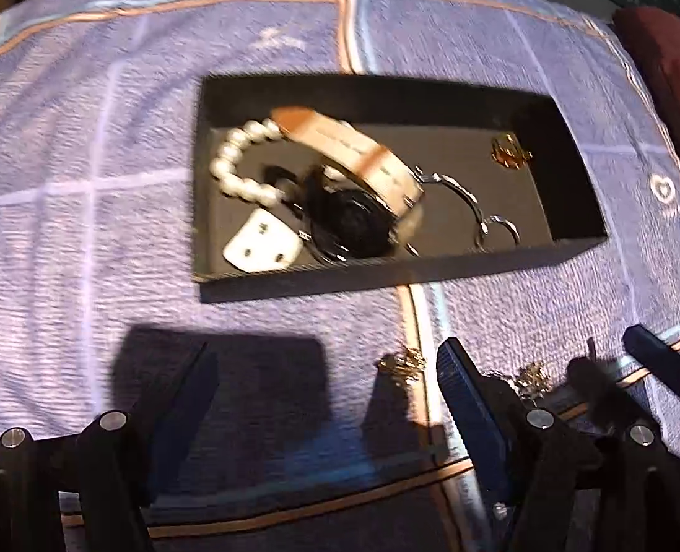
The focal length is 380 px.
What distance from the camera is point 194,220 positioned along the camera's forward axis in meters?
0.13

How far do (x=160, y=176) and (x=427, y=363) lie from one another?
16.0cm

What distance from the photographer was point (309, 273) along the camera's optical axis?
138mm

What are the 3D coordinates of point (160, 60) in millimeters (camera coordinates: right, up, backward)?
(-110, 130, -187)

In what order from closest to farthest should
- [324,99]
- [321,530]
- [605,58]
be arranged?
[321,530], [324,99], [605,58]

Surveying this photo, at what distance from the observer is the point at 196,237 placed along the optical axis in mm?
135

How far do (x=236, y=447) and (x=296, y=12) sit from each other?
26.5 cm

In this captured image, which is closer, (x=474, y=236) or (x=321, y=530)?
(x=321, y=530)

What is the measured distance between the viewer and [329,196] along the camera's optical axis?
0.588 feet

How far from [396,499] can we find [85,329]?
160 mm

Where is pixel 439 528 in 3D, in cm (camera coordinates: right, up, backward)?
(4.8, -12.1, -14.8)

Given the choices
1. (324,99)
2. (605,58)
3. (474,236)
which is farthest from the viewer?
(605,58)

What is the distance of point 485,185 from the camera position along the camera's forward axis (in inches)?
8.22

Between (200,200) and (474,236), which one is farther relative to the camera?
(474,236)

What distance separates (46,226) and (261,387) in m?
0.14

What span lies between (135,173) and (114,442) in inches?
5.78

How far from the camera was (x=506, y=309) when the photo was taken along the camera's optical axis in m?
0.19

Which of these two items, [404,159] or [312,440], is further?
[404,159]

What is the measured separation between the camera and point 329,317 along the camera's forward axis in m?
0.17

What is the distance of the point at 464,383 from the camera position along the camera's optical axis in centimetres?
9.7

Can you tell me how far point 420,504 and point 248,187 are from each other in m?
0.17

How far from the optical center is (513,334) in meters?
0.19

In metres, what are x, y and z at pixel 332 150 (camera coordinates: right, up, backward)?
(-0.003, 0.044, -0.129)
